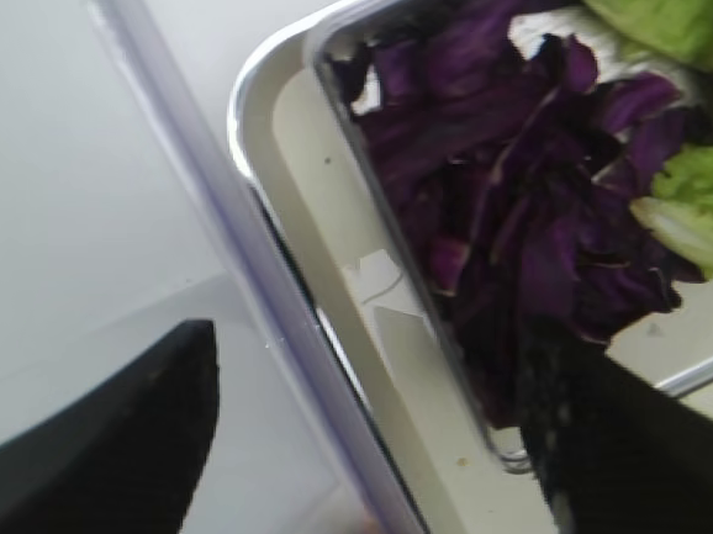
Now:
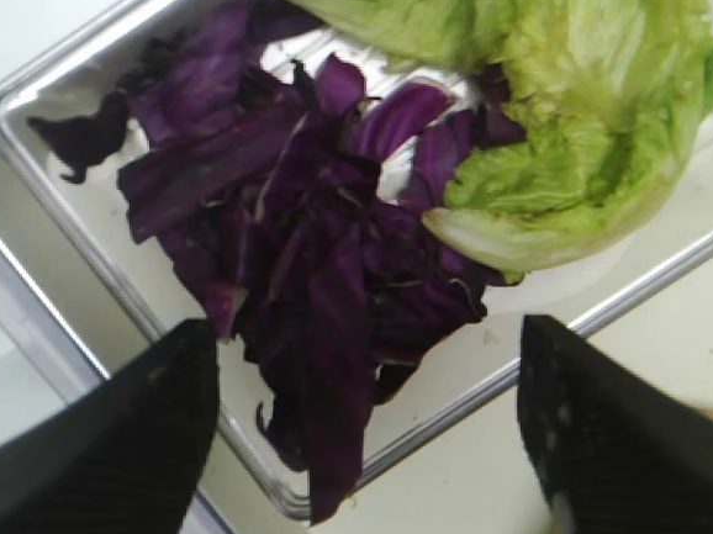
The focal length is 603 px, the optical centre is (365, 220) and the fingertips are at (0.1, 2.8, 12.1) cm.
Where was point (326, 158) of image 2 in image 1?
[555, 133]
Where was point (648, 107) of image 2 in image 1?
out of view
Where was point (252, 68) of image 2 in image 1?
[505, 37]
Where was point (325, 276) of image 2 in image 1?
[539, 247]
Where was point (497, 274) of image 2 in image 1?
[693, 269]
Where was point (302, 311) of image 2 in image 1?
[510, 277]
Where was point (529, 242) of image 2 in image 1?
out of view
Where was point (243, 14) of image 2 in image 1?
out of view
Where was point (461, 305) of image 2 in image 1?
[653, 294]
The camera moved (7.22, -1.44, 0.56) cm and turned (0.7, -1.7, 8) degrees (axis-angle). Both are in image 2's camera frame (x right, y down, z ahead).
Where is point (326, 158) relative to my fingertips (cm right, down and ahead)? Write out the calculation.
Match in image 1: (555, 133)
Lens distortion: small
Corrected for the turn = (555, 133) rotated by (-0.7, 1.7, -8) degrees = (561, 113)
Parallax in x = 561 - 326 = 235 px
Pixels from centre = 561 - 365 = 196 px
Depth = (focal length * move right - pixels from centre * move ahead) / parallax = (603 * 7.22 - 196 * 0.56) / 235 = (4353.66 - 109.76) / 235 = 4243.9 / 235 = 18.1 cm
Right of the camera = (x - centre x) * depth / focal length = (326 - 365) * 18.1 / 603 = -1.2 cm
Down from the camera = (y - centre y) * depth / focal length = (158 - 220) * 18.1 / 603 = -1.9 cm
From the fingertips = (right, down, depth) - fingertips = (-1.2, -1.9, 18.1) - (0.1, 2.8, 12.1) = (-1.3, -4.7, 6.0) cm
If I closed now, would that point be between the fingertips? no
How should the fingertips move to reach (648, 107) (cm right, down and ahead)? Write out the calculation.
Match in image 1: out of view, so can't triangulate
Depth by eye ≈ 18.4 cm
Right of the camera = (x - centre x) * depth / focal length = (648 - 365) * 18.4 / 603 = 8.6 cm
Down from the camera = (y - centre y) * depth / focal length = (107 - 220) * 18.4 / 603 = -3.4 cm
From the fingertips = (right, down, depth) - fingertips = (8.6, -3.4, 18.4) - (0.1, 2.8, 12.1) = (8.5, -6.2, 6.3) cm
If I closed now, would that point be between the fingertips? no
